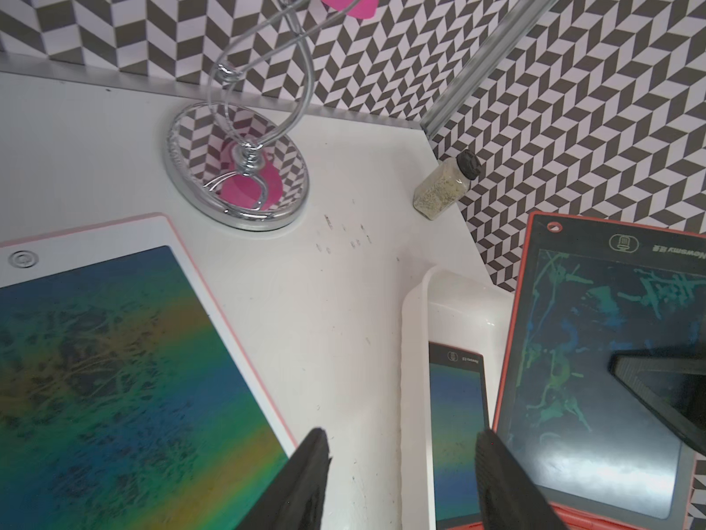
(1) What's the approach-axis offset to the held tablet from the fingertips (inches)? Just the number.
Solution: 4.1
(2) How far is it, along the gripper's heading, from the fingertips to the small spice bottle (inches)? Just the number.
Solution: 16.9
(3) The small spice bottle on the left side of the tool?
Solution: no
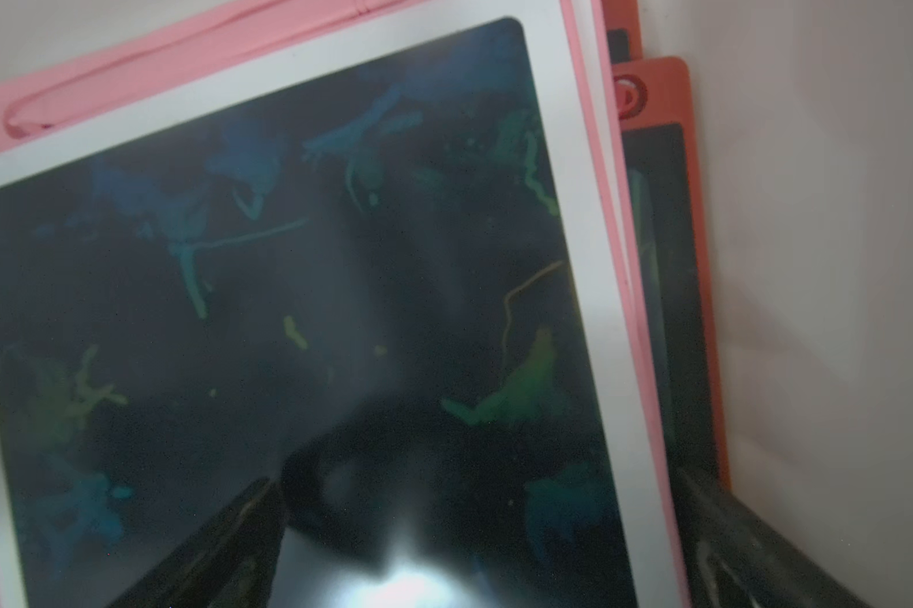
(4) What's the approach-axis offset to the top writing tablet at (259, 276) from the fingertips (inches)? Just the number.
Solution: 0.9
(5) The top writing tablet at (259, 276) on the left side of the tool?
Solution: yes
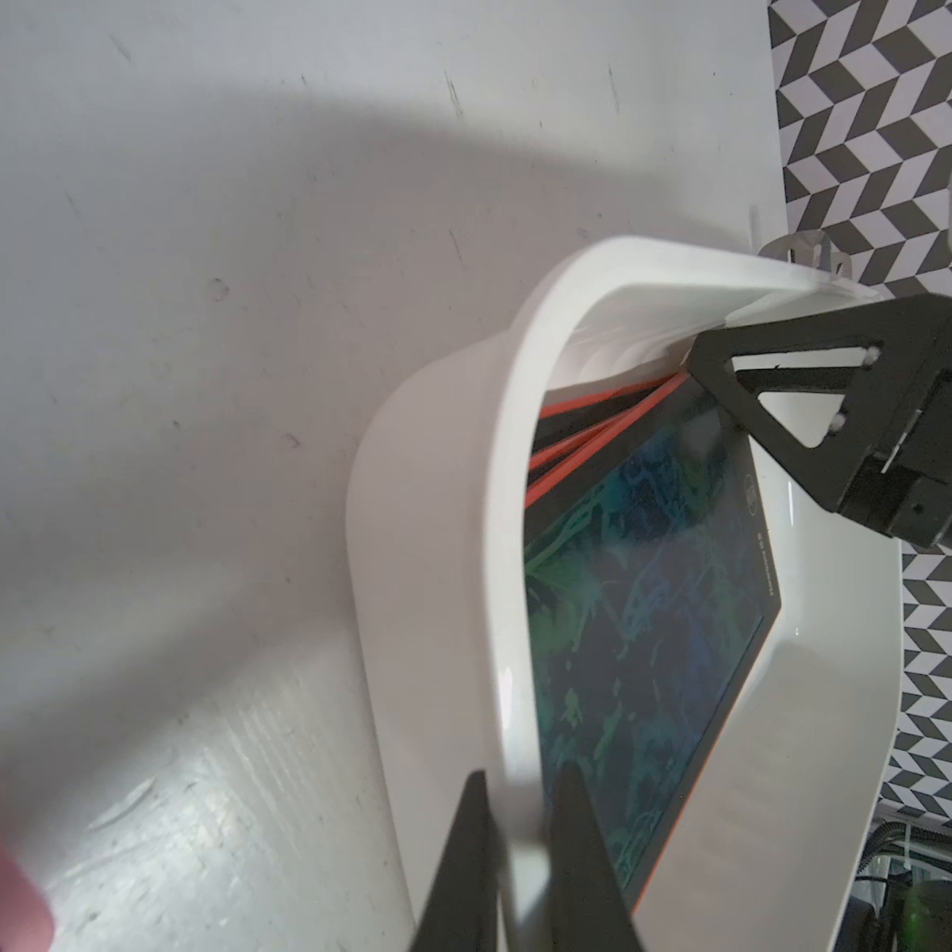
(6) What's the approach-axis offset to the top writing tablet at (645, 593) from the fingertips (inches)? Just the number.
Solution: 3.1
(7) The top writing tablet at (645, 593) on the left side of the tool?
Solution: no
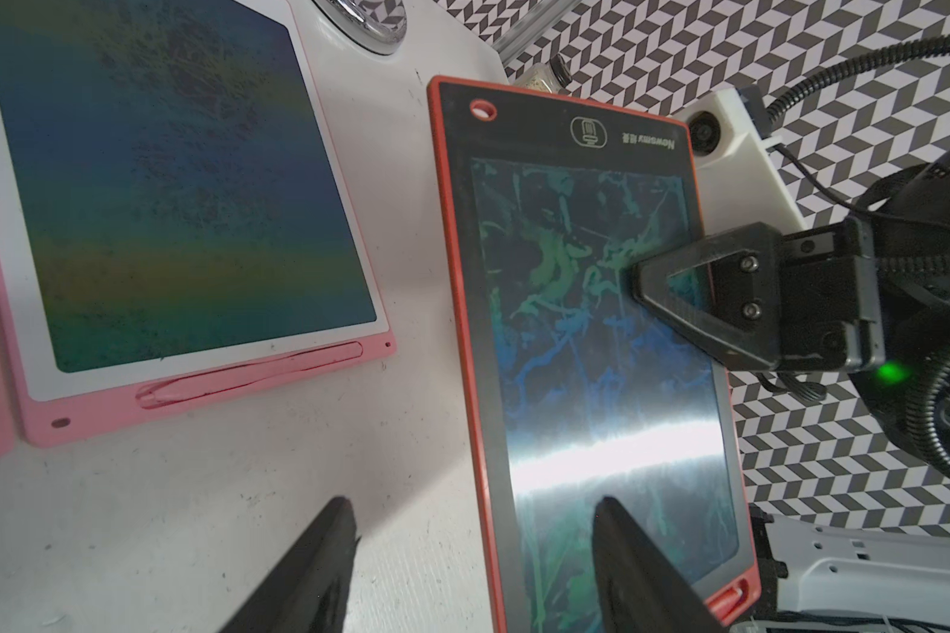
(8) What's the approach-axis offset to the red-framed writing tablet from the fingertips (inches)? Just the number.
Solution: 3.1
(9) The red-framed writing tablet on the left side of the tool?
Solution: no
